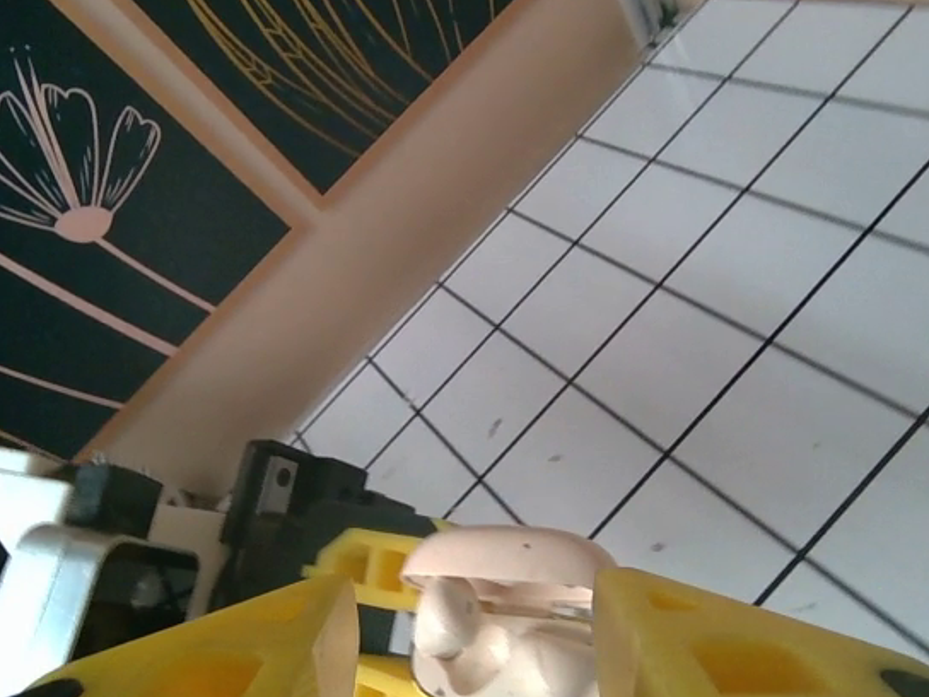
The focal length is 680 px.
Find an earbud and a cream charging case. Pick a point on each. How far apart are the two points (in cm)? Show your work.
Earbud: pixel (448, 614), depth ≈ 14.3 cm
Cream charging case: pixel (501, 632), depth ≈ 14.9 cm
Gap in the image plane ≈ 1.3 cm
Depth gap = 14.9 - 14.3 = 0.6 cm
Straight-line distance = sqrt(gap in the image plane^2 + depth gap^2) = sqrt(1.3^2 + 0.6^2) = 1.4 cm
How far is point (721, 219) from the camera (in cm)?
51.6
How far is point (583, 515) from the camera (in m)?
0.447
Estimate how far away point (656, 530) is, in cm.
41.4
